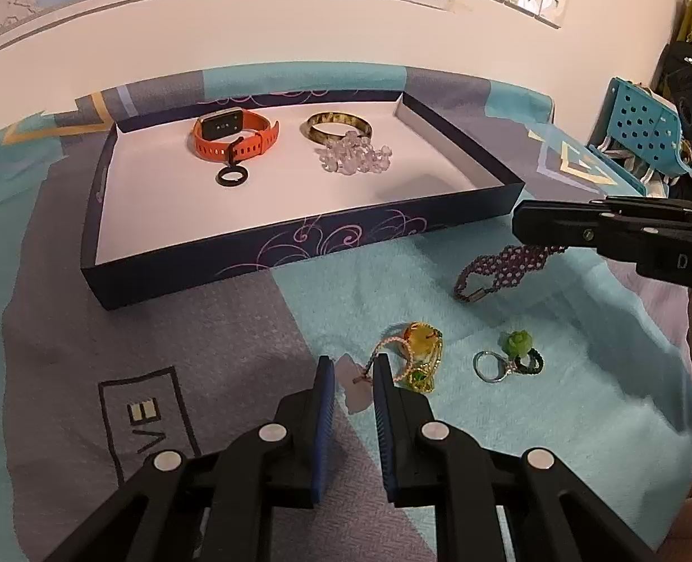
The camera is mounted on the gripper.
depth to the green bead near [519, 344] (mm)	165
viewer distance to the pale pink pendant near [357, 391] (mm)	145
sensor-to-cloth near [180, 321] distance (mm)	155
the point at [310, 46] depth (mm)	330
